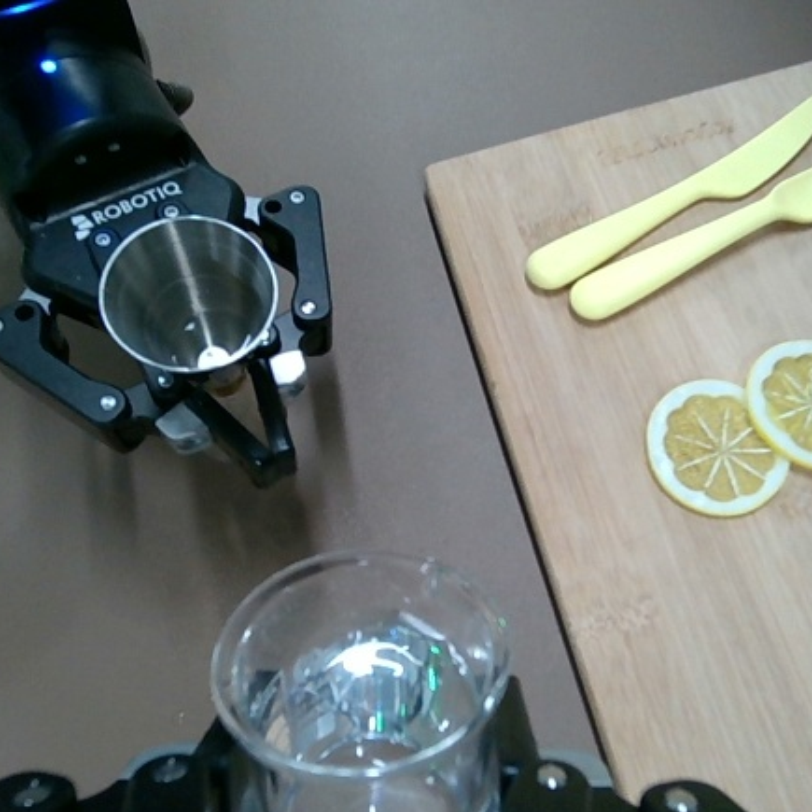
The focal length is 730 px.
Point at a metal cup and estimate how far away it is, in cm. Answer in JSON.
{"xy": [189, 288], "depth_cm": 21.4}
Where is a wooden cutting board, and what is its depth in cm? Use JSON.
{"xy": [811, 654], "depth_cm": 26.8}
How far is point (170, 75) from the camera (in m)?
0.418
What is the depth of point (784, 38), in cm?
38.6
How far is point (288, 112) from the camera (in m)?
0.401
